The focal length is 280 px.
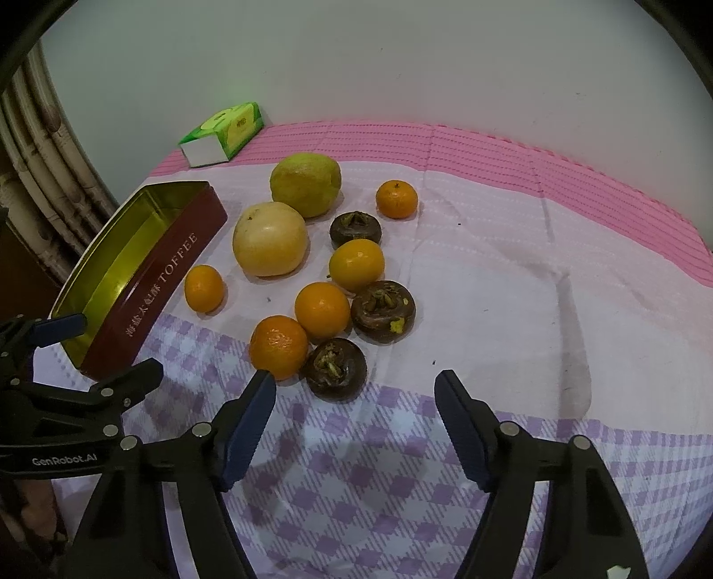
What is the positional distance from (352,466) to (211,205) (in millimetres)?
273

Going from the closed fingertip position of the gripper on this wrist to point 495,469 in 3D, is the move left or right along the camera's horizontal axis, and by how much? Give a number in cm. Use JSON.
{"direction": "right", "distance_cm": 3.8}

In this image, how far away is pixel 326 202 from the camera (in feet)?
0.80

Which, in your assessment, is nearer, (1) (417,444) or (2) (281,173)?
(1) (417,444)

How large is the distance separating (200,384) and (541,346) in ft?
0.83

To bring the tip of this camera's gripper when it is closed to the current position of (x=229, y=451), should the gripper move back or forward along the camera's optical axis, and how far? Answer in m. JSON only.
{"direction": "back", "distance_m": 0.063}

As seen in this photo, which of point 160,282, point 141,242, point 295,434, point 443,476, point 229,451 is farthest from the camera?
point 141,242

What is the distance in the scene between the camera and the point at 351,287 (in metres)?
0.19

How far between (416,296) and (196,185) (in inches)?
10.70

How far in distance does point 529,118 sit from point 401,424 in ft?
1.48

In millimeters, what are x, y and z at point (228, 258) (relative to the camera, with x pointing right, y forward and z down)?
(-124, 246, -42)

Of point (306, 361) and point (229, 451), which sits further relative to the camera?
point (306, 361)

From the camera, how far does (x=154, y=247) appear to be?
19.5cm

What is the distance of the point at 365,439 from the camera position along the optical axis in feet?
0.49

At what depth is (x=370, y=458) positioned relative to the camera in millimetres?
142

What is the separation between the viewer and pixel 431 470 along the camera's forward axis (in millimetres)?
134

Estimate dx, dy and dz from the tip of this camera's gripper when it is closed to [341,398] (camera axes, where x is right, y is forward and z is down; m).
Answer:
(-0.010, 0.024, 0.021)

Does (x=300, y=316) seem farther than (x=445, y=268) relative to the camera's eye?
No

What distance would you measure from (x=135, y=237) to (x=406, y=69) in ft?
1.54

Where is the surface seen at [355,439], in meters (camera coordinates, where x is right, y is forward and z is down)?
(0.000, 0.149, 0.083)

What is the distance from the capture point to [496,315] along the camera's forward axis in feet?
0.61

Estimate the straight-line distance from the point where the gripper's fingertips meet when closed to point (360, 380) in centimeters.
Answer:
2.5

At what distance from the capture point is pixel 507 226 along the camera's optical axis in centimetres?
23.1

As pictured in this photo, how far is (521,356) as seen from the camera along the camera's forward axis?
0.17m

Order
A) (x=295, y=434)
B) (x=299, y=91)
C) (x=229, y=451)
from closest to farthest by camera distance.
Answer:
(x=229, y=451) < (x=295, y=434) < (x=299, y=91)

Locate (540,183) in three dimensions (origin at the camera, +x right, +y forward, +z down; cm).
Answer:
(23.7, 27.0, -15.1)

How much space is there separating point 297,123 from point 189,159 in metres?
0.21
